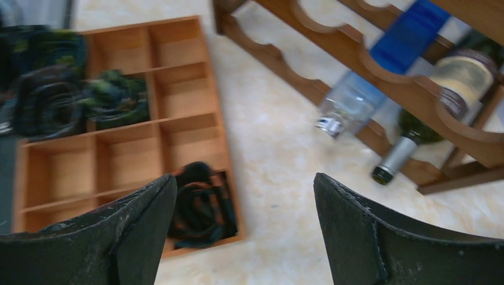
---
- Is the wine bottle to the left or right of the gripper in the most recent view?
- Right.
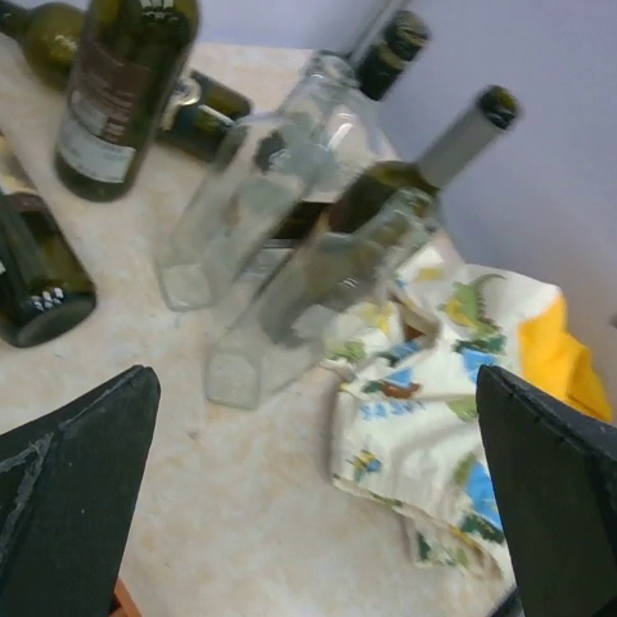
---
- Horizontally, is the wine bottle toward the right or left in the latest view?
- Left.
